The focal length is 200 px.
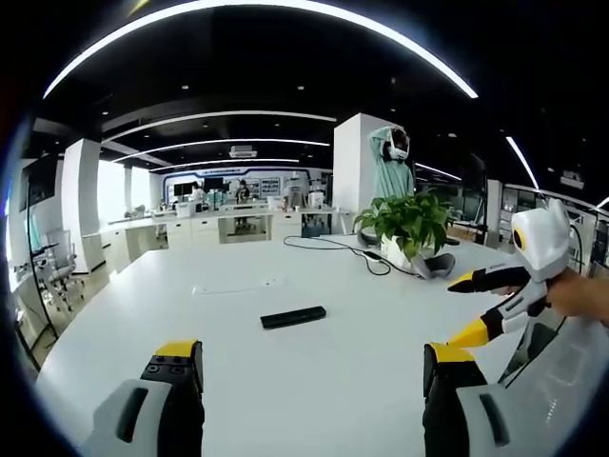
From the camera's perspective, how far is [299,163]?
17.534 feet

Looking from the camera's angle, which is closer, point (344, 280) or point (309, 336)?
point (309, 336)

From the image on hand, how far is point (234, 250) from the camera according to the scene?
94.9 cm

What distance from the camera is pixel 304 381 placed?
26.9cm

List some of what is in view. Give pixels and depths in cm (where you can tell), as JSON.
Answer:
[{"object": "large white table", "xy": [237, 371], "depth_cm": 27.3}, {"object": "potted green plant", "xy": [406, 227], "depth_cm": 65.4}, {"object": "flat white strip", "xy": [237, 287], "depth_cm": 58.3}, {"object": "black remote control", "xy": [294, 318], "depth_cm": 42.8}, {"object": "dark cable", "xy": [334, 248]}, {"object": "person", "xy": [392, 162], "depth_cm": 161.1}]

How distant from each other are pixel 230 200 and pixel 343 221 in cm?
306.8

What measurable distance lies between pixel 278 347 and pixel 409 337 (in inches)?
10.72

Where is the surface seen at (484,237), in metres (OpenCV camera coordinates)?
(1.623, -0.069, 1.425)

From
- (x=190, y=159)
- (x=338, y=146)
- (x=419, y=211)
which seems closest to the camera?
(x=419, y=211)

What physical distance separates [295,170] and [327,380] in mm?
5584

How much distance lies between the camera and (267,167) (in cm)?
523.4

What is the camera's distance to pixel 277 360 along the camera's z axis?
0.31 metres

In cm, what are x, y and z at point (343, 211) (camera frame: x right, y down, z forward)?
(47.0, -56.1, 339.5)

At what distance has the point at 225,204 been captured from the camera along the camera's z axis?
4.57 metres

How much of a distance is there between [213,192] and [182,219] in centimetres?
268.3

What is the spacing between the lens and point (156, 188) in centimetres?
435.3

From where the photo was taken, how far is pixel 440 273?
0.66m

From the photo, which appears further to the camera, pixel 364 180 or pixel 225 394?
pixel 364 180
